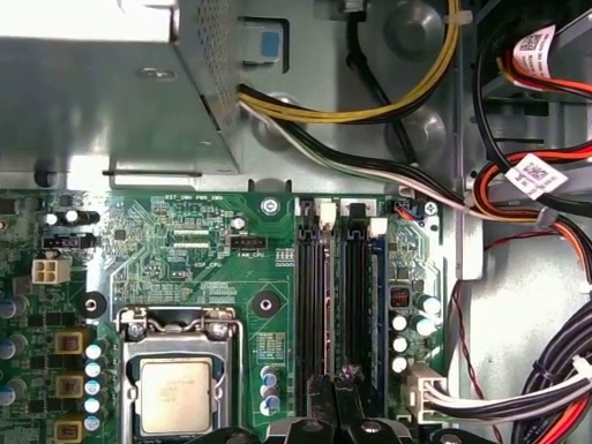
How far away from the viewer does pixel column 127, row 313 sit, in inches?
~7.8 inches
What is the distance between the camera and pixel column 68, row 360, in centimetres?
~19.6 centimetres
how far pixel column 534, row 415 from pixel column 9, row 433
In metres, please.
~0.210 metres
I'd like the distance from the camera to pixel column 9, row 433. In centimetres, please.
~19.6 centimetres
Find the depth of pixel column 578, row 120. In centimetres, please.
~21.9 centimetres
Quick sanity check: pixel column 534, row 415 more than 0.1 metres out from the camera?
yes
